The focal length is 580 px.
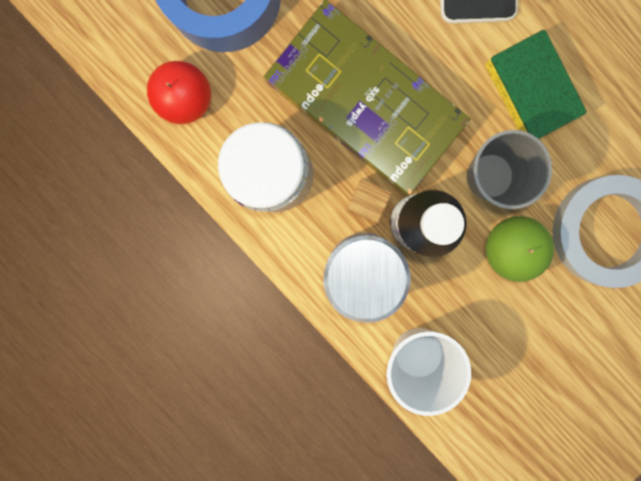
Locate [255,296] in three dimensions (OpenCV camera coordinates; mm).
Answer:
(-145, 125, 1332)

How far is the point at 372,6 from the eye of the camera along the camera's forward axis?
0.590 metres

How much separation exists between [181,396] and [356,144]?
0.971 m

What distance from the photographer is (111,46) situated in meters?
0.604

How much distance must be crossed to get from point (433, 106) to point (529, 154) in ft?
0.332

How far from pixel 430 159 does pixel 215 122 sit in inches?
8.66

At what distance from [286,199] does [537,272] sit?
245 mm

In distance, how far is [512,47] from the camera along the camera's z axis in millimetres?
556

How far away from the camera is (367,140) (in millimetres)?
557

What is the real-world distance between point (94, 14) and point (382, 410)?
1.017 metres

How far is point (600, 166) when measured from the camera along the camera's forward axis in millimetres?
585

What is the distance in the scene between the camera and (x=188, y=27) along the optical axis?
1.810 ft

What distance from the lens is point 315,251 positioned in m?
0.602

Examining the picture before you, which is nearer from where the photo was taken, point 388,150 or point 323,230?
point 388,150

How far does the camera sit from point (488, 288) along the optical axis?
595mm

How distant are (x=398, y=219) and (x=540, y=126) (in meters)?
0.187

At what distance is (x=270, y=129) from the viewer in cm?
49.4

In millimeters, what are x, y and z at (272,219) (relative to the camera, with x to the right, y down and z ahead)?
(-48, -21, 603)

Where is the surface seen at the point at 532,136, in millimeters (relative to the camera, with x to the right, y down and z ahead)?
(187, -92, 505)
